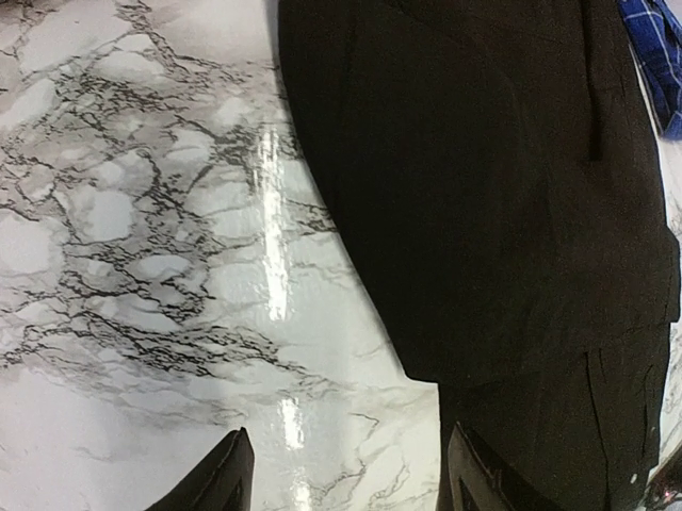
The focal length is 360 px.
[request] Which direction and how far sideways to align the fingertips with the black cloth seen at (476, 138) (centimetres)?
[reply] 6.4 centimetres right
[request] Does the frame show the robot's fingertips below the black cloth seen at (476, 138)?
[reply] Yes
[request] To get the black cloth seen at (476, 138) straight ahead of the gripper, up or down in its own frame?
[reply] Up
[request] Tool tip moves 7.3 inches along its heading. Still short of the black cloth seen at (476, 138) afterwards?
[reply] No
